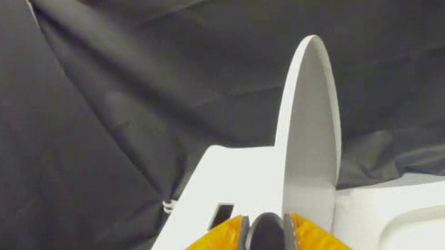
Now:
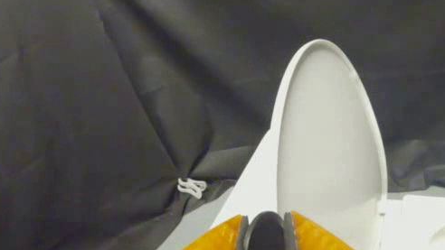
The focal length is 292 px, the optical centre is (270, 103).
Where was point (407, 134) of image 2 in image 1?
[362, 129]
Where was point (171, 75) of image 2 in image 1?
[135, 106]
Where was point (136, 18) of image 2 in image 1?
[92, 59]
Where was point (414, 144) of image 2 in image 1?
[379, 136]
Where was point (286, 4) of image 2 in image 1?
[218, 26]
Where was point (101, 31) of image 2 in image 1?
[64, 75]
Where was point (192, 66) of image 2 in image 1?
[150, 96]
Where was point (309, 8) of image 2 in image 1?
[240, 26]
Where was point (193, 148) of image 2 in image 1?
[168, 171]
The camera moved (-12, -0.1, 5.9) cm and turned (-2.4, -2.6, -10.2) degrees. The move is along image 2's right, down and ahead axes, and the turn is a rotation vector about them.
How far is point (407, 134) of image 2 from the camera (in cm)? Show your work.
Same point in image 1: (362, 129)
Lens distortion: too large to triangulate
Estimated depth ≈ 103.9 cm
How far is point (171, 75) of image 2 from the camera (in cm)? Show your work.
Same point in image 1: (135, 106)
Lens distortion: too large to triangulate
Estimated depth ≈ 113.8 cm
